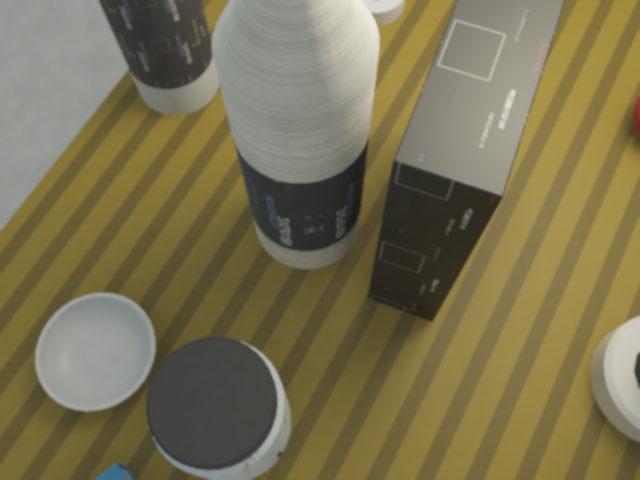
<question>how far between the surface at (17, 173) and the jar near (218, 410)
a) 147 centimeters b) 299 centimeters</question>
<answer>a)</answer>
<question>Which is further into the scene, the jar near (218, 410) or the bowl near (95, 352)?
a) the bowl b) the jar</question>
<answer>a)</answer>
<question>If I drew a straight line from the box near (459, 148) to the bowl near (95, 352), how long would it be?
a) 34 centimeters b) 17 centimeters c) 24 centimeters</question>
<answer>a)</answer>
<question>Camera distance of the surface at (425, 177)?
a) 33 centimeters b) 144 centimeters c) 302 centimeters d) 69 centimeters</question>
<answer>a)</answer>
